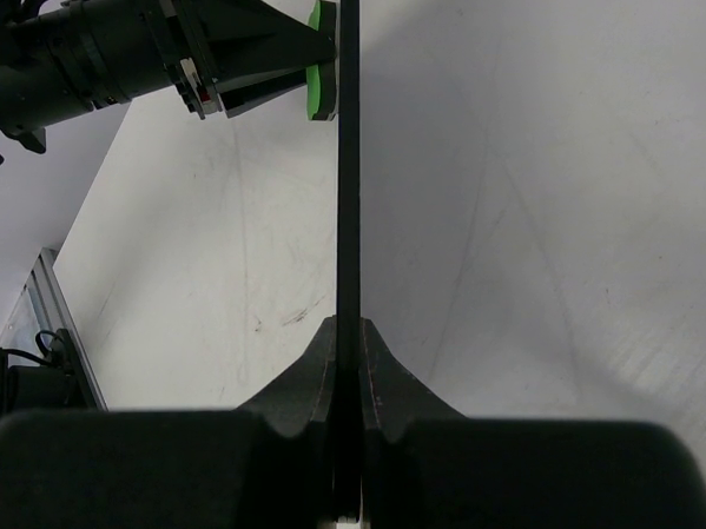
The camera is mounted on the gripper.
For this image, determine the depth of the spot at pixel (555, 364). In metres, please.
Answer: 0.229 m
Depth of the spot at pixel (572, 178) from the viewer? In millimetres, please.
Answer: 247 mm
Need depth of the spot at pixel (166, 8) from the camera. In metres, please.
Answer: 0.258 m
